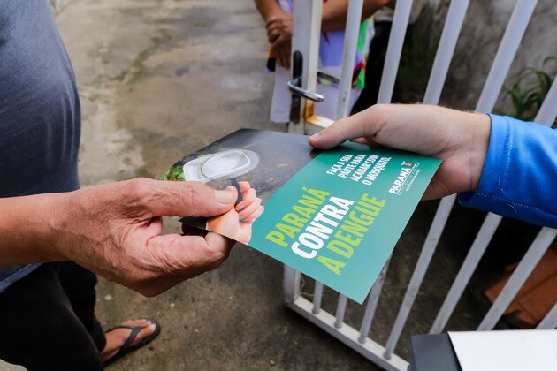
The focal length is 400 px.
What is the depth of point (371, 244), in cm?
42.1
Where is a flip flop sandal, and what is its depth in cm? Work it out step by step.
Location: (131, 339)
Endpoints: (103, 362), (156, 321)
Size in pixels = sqrt((156 - 103)^2 + (362 - 321)^2) = 67 px
Real size: about 17.0 cm
Depth = focal length * real size / size in pixels = 400 * 17.0 / 67 = 101.5 cm
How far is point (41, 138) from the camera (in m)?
0.595
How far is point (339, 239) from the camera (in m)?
0.425
